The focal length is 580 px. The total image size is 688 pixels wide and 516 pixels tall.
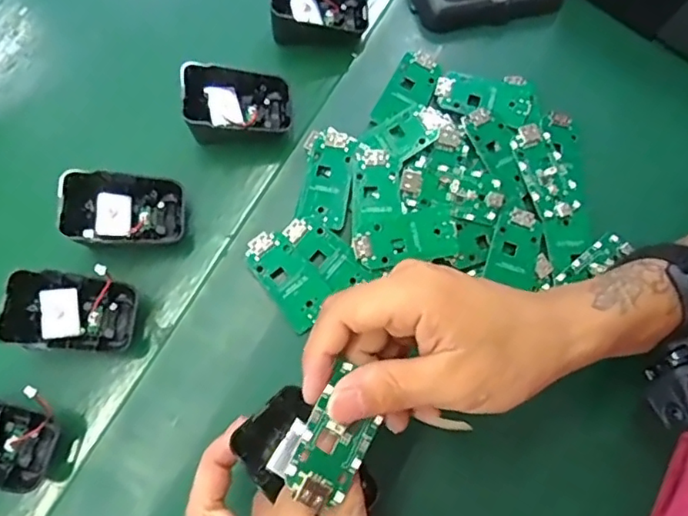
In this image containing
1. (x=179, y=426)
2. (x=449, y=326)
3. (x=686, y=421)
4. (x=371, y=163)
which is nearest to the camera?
(x=449, y=326)

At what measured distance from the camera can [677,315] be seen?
0.939 feet

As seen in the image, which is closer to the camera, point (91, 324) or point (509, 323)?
point (509, 323)

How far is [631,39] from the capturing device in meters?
0.42

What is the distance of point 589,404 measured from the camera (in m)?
0.34

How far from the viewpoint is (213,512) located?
27.1 centimetres

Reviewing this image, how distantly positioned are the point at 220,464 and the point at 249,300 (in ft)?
0.34

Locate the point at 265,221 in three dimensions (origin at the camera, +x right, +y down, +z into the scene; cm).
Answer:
(-4.9, -2.3, 36.3)

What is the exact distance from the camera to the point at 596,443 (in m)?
0.34

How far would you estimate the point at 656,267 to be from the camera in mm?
293

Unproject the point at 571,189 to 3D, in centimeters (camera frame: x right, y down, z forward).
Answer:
(14.9, -4.5, 37.6)

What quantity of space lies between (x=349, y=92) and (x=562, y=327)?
0.727 feet

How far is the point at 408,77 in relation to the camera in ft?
1.30

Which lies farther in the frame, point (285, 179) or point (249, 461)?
point (285, 179)

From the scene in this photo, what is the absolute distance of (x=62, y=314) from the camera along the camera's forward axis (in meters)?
0.34

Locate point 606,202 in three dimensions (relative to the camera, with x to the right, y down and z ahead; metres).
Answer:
(0.173, -0.037, 0.377)

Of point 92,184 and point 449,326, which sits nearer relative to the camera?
point 449,326

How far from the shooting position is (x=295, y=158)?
0.38 m

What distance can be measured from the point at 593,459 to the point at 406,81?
268mm

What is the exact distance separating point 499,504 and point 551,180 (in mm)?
205

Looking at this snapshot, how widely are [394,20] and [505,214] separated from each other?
0.539 ft

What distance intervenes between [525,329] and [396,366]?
0.201 feet

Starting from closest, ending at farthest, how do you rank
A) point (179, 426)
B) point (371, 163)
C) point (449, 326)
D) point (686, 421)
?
point (449, 326) → point (686, 421) → point (179, 426) → point (371, 163)
